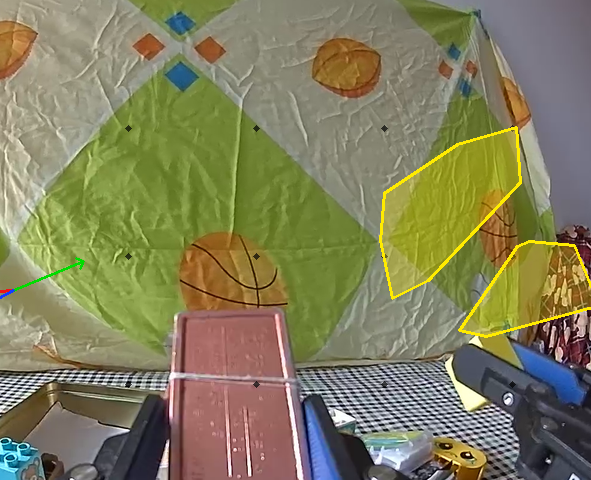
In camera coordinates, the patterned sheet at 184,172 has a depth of 0.475 m.
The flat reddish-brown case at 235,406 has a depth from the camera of 0.103 m.
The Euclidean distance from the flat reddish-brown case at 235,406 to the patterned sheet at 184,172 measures 0.419 m.
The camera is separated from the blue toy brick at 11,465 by 0.133 m.
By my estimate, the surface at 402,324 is 0.598 m from the camera.
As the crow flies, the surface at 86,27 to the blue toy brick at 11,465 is 0.565 m.
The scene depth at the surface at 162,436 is 0.090 m.
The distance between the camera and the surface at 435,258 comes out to 0.623 m.
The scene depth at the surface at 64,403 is 0.289 m.
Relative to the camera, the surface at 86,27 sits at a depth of 0.424 m.
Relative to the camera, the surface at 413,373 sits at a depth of 0.555 m.
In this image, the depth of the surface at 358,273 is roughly 0.566 m.
